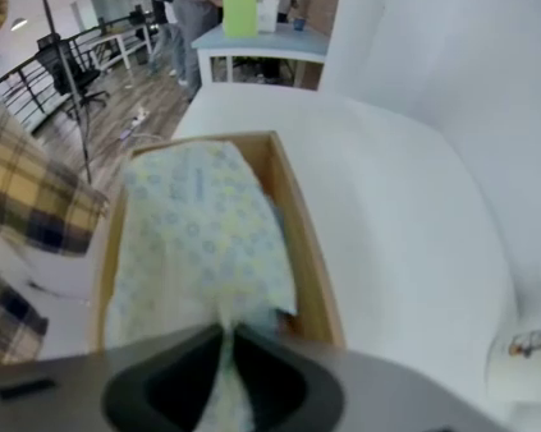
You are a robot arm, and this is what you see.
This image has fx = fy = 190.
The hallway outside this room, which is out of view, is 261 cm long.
Camera-wise, point (x=168, y=63) or point (x=174, y=84), which is closer?
From the camera's viewpoint, the closer of point (x=168, y=63) and point (x=174, y=84) is point (x=174, y=84).
Looking at this photo, is point (x=235, y=109) or the white table seen at (x=400, y=192) farther from where the picture was taken?
Of the two, point (x=235, y=109) and the white table seen at (x=400, y=192), the farther is point (x=235, y=109).
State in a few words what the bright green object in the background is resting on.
on a table
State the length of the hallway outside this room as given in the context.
261 cm
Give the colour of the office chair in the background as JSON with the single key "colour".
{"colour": "black"}
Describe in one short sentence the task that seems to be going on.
A gripper is handling a patterned cloth at an open box.
Depth estimate for point (x=386, y=276), please.
Relative to the camera, point (x=386, y=276) sits at a depth of 18.9 cm.
